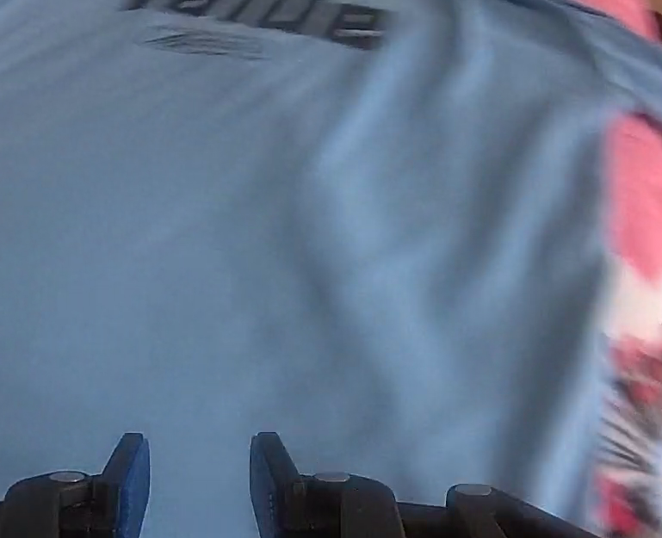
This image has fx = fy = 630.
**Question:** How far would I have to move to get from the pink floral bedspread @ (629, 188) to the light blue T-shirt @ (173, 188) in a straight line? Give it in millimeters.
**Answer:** 228 mm

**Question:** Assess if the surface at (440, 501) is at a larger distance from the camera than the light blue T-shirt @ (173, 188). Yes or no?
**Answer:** no

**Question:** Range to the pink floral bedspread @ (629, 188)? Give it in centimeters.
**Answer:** 30.7 cm

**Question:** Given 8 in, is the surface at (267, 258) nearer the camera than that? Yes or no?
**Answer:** no

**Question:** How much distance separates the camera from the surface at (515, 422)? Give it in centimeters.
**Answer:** 21.7 cm

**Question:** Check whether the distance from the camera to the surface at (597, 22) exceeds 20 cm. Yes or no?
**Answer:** yes

